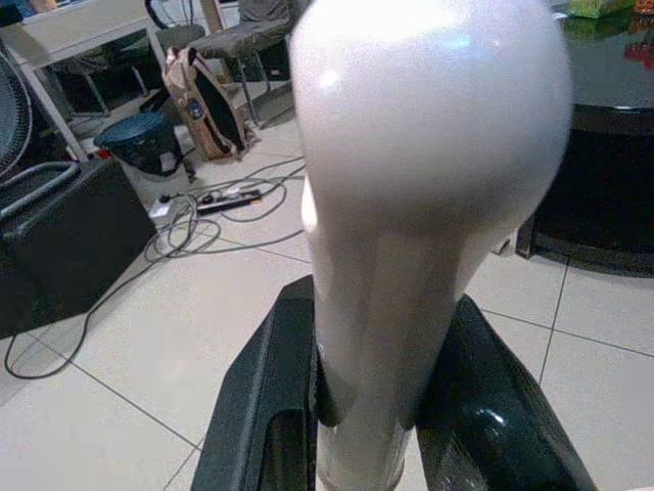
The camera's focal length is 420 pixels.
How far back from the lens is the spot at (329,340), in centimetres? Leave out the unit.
6.1
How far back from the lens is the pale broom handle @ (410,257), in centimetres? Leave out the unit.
5.3
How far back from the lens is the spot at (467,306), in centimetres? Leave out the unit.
7.9
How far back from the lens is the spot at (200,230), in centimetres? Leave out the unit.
135.0
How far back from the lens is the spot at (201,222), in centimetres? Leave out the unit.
138.6
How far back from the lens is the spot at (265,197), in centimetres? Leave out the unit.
143.1
